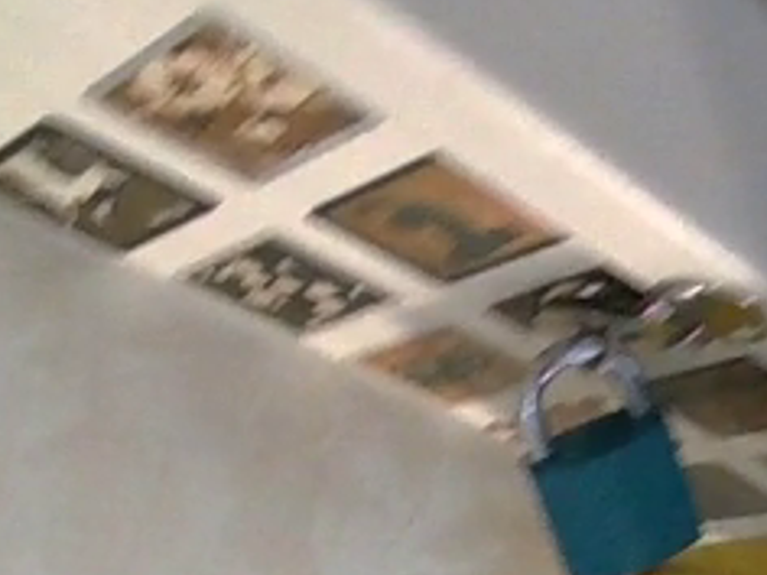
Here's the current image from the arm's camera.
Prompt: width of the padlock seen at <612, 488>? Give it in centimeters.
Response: 2.2 cm, roughly.

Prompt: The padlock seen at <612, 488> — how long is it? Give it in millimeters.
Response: It comes to about 40 mm.

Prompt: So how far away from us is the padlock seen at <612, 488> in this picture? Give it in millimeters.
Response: 205 mm, roughly.

